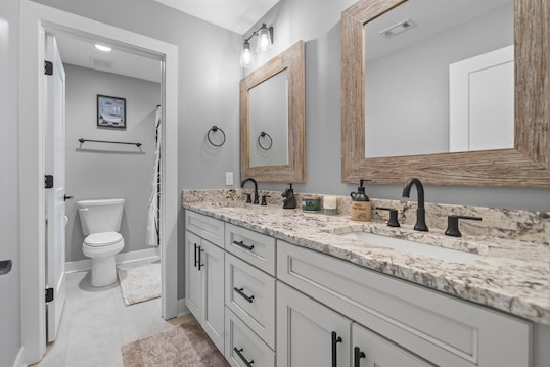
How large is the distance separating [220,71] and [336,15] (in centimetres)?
110

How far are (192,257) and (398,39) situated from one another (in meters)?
1.81

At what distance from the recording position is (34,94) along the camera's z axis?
138cm

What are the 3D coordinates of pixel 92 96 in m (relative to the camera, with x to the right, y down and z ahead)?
(-2.16, -1.03, 2.82)

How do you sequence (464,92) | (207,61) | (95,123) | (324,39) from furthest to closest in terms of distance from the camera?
1. (95,123)
2. (207,61)
3. (324,39)
4. (464,92)

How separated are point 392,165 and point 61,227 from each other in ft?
7.91

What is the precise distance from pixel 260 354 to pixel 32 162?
1623mm

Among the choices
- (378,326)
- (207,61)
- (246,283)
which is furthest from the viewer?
(207,61)

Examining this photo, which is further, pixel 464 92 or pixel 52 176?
pixel 52 176

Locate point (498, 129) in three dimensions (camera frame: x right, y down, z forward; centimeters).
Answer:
(78, -20, 92)

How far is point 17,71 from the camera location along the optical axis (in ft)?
4.30

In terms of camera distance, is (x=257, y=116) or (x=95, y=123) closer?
(x=257, y=116)

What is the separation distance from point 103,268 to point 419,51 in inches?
118

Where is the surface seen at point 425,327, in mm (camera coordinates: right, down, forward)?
(330, 316, 590)

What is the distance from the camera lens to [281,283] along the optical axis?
99cm

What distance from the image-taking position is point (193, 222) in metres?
1.80

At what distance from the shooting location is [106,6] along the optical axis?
164cm

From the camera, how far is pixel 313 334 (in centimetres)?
87

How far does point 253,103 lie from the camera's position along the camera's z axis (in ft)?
6.99

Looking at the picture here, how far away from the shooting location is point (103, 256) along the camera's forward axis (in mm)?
2310

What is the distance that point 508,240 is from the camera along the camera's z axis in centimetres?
88

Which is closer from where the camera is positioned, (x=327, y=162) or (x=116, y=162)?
(x=327, y=162)

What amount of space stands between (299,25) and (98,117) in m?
2.56
